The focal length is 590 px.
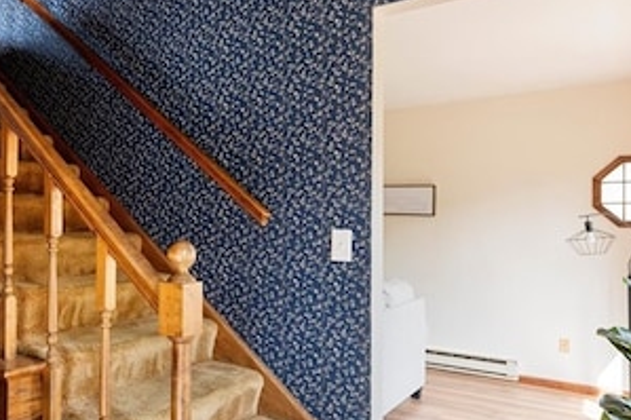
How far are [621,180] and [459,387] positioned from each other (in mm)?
1986

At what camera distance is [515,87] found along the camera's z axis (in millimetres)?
5164

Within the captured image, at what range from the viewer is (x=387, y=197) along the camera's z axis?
5.91 m

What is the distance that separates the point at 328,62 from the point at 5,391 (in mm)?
1652

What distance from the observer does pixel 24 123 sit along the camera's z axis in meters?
1.74

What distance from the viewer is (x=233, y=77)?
8.44 feet

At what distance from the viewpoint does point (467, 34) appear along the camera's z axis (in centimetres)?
378

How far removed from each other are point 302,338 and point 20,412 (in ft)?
3.70

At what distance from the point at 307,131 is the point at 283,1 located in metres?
0.54

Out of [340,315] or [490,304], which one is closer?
[340,315]

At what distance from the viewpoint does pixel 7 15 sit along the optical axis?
349 centimetres

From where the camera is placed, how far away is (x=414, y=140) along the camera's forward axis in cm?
583

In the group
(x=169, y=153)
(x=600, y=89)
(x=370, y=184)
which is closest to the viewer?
(x=370, y=184)

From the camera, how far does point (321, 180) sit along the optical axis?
2366 mm

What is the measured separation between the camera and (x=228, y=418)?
2.24 meters

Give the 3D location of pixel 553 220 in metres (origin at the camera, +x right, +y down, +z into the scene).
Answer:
(1.82, 0.10, 5.24)

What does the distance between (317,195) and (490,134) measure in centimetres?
347

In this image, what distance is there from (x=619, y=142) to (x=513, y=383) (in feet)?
6.56

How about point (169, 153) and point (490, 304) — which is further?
point (490, 304)

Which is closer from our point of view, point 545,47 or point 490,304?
point 545,47

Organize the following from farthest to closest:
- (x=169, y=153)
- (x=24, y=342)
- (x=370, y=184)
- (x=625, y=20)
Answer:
(x=625, y=20) > (x=169, y=153) > (x=370, y=184) > (x=24, y=342)

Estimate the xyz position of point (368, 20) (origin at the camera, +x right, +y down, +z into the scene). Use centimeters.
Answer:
(17, -69, 227)

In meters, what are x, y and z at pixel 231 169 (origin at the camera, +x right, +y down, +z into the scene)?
(-0.38, -0.18, 2.58)
